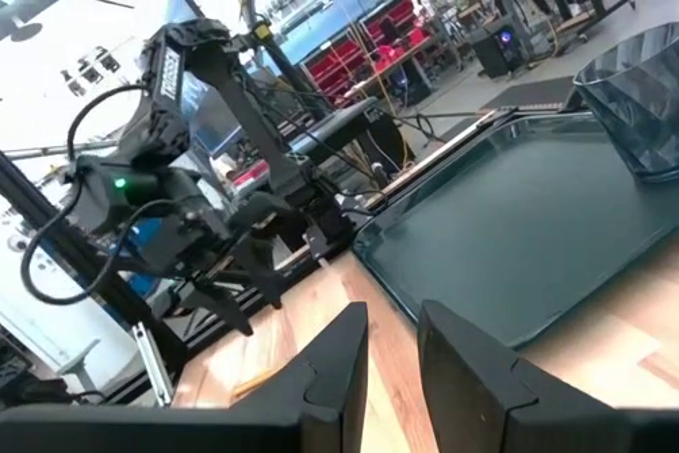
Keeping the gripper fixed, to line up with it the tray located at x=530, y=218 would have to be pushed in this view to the left.
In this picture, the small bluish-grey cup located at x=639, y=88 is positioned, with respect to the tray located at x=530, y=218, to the right.
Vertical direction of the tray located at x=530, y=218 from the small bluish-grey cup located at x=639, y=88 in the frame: down
